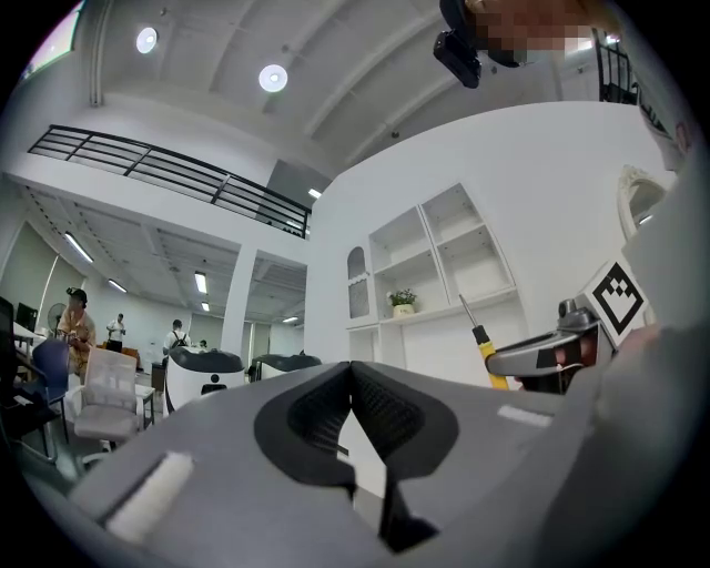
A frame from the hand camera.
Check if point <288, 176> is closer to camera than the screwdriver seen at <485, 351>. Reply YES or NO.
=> NO
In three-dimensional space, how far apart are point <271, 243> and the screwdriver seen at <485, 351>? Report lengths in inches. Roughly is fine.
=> 99
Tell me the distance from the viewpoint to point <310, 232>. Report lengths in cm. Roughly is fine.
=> 288
